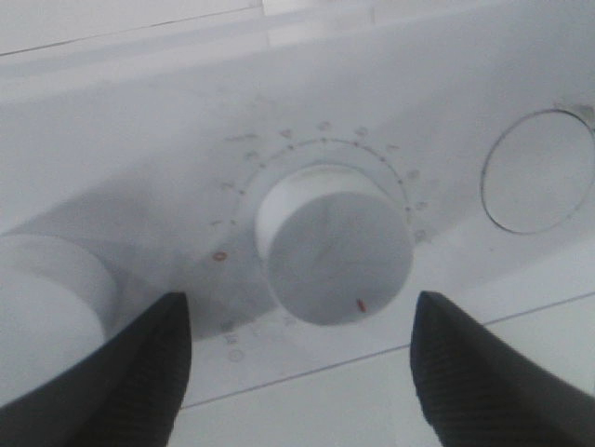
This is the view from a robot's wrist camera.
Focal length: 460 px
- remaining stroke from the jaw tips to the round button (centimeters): 2
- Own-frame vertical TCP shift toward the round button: up
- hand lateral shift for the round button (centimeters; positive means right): +7
